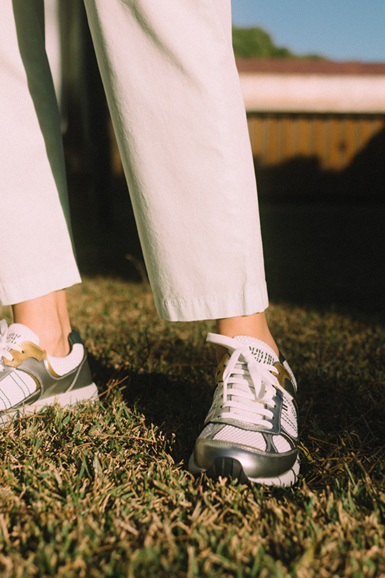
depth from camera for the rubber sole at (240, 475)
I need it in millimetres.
658
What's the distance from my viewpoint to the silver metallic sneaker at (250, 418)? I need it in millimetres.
691
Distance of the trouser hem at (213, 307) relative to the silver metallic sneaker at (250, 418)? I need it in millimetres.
119
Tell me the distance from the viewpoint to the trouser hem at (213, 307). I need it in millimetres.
717
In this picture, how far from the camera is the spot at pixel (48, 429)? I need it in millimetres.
762
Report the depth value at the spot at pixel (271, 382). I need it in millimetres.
717
